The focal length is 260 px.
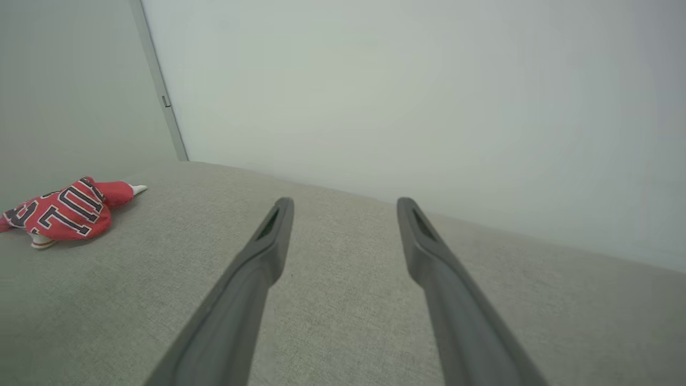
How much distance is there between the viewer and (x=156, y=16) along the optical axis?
2.270ft

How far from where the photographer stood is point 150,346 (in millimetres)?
228

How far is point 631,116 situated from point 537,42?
0.612 ft

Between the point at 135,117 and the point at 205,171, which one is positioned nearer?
the point at 205,171

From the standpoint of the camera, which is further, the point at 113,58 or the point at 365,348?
the point at 113,58

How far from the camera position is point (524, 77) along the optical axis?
1.384 feet

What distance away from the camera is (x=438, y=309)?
7.0 centimetres

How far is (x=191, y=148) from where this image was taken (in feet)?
2.872

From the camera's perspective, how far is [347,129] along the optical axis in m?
0.598

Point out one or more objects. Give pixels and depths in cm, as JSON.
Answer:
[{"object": "garment", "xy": [64, 212], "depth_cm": 33.1}]

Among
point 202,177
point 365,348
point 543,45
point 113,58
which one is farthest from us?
point 113,58

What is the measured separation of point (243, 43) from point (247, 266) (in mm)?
692

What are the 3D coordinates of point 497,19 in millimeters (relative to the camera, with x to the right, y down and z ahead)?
(250, -275, 407)

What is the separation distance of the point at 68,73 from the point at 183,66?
0.257m

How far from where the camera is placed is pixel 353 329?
0.789ft

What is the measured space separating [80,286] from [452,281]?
1.313ft

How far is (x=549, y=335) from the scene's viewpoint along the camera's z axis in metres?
0.235

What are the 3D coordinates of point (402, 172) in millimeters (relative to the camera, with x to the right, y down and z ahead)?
(136, -40, 584)
